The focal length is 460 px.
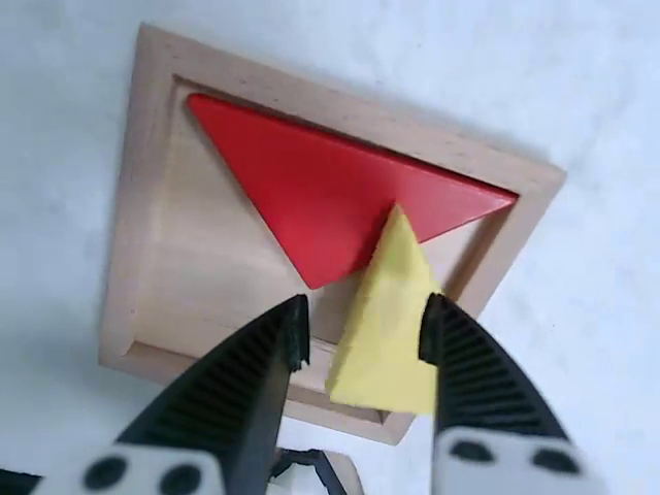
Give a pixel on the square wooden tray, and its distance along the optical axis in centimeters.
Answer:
[145,206], 14.7 centimeters

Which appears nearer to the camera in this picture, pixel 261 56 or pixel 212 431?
pixel 212 431

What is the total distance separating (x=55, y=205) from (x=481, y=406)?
14.2 centimetres

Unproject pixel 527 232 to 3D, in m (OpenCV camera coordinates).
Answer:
(0.055, -0.005, 0.138)

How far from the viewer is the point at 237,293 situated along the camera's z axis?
6.38 inches

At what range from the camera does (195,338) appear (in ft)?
0.565

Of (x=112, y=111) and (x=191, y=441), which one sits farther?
(x=112, y=111)

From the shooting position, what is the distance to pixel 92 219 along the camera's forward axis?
15.2 centimetres

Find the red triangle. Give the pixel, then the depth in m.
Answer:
(321,197), 0.136 m

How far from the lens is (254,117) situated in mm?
126

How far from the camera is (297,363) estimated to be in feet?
0.394

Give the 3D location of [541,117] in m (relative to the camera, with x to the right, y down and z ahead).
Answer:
(0.056, -0.037, 0.131)

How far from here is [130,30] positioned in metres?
0.126

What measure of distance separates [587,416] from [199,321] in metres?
0.154

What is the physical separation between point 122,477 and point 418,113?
0.109m

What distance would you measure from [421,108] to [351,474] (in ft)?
0.508

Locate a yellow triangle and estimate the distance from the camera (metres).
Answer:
(387,321), 0.144 metres

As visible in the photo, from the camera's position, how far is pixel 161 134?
0.136m

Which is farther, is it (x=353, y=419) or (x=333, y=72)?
(x=353, y=419)

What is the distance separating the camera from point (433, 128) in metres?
0.128
